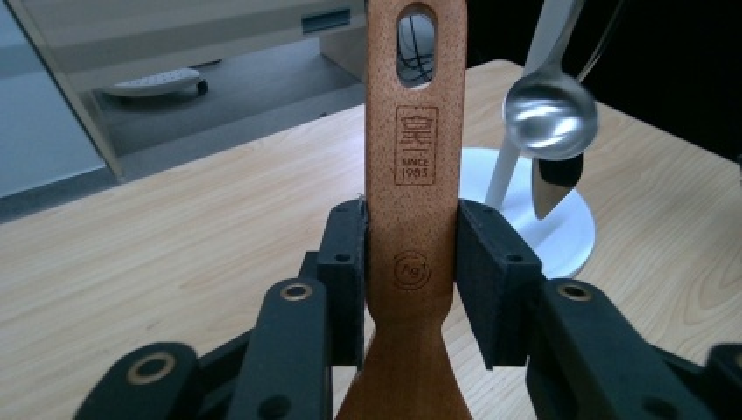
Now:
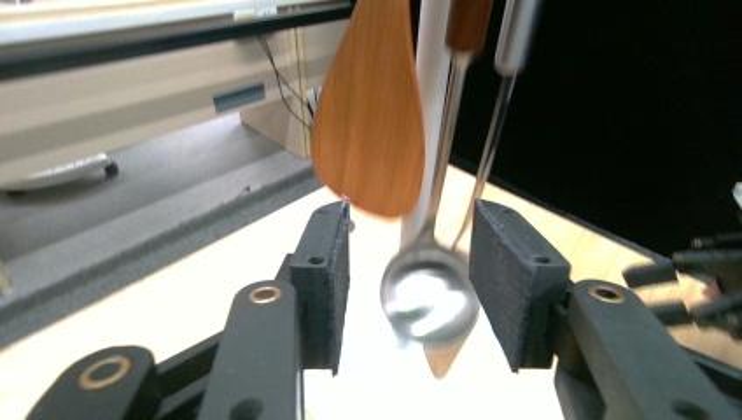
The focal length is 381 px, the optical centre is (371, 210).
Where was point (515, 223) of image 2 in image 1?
on the gripper
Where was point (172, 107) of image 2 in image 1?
[264, 24]
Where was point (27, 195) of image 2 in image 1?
[133, 102]
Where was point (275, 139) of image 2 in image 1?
[352, 71]
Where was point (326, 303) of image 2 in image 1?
on the gripper
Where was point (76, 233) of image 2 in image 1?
[172, 139]
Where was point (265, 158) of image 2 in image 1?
[341, 88]
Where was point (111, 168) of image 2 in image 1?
[202, 86]
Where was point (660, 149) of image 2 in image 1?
out of view
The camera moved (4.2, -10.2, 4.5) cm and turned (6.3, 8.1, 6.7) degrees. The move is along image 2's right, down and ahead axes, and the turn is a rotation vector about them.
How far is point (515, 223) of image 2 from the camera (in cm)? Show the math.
Match in image 1: it moves with the camera, so can't triangulate
Estimated depth ~ 9.0 cm
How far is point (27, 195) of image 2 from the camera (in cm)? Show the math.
Match in image 1: (133, 102)
Lens distortion: small
Without the rotation = (133, 102) rotated by (-6.3, -8.1, -6.7) degrees = (47, 171)
Parallax in y = 171 - 195 = -24 px
Pixels from centre = 171 - 210 = -39 px
Depth = (focal length * move down - pixels from centre * move ahead) / parallax = (381 * (-10.2) - (-39) * 4.5) / (-24) = (-3886.2 - (-175.5)) / (-24) = -3710.7 / (-24) = 154.6 cm
